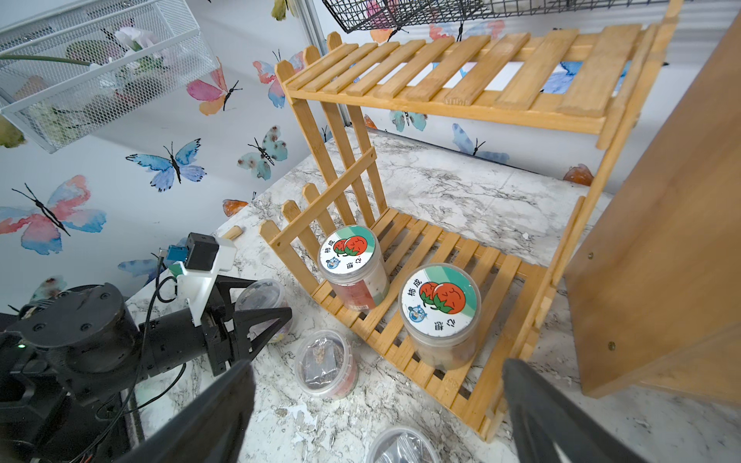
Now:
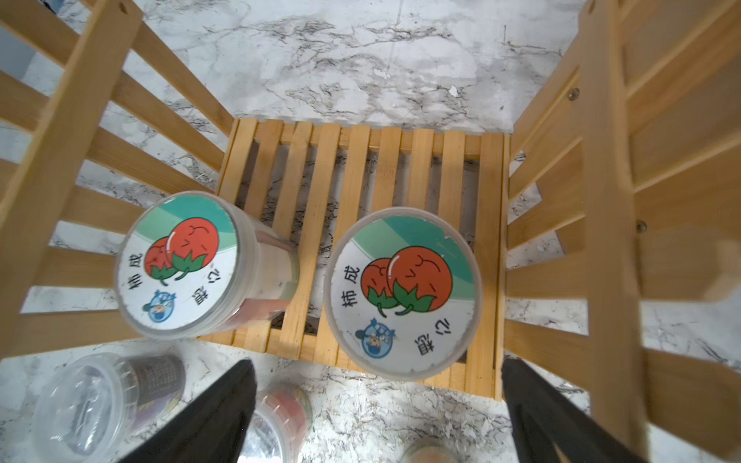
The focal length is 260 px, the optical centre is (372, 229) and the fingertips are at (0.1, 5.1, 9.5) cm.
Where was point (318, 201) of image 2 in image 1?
[412, 264]
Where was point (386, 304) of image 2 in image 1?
[428, 302]
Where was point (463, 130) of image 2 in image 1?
[521, 258]
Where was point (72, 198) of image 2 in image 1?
[322, 212]
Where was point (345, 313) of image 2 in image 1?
[407, 297]
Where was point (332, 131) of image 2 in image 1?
[436, 230]
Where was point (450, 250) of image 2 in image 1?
[469, 291]
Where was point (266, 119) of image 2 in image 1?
[403, 212]
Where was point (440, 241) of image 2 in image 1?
[466, 286]
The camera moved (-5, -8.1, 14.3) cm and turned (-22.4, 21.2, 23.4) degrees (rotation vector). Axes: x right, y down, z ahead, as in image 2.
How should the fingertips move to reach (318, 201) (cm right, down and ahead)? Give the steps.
In image 1: (412, 264)
Lens distortion: small, but non-square pixels can throw off triangulation
Depth ~ 24.8 cm
Right of the camera ~ -5.1 cm
Down from the camera ~ -2.5 cm
From the fingertips = (right, down, depth) - fingertips = (-5.1, -2.5, 24.8) - (0.1, 5.1, 9.5) = (-5.2, -7.6, 15.3) cm
Between the fingers? no
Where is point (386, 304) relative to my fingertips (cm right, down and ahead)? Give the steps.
In image 1: (428, 302)
Lens distortion: small
With the camera's turn undone = (428, 302) rotated by (22.4, -21.2, -23.4) degrees = (335, 192)
Shift in y = 192 - 304 = -112 px
Pixels from centre = 192 - 229 = -37 px
Depth = (focal length * move down - pixels from centre * move ahead) / shift = (260 * (-8.1) - (-37) * 14.3) / (-112) = (-2106 - (-529.1)) / (-112) = -1576.9 / (-112) = 14.1 cm
Right of the camera ~ 0.8 cm
Down from the camera ~ 3.8 cm
From the fingertips = (right, down, depth) - fingertips = (0.8, 3.8, 14.1) - (0.1, 5.1, 9.5) = (0.7, -1.3, 4.6) cm
Between the fingers? no
